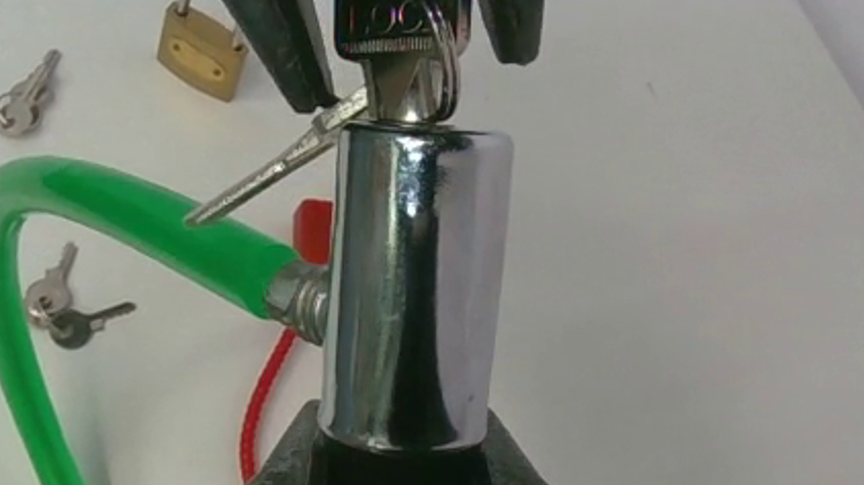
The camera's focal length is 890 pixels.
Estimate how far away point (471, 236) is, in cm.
10.5
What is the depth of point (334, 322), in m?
0.111
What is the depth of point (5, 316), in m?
0.238
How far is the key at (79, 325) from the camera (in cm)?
31.8
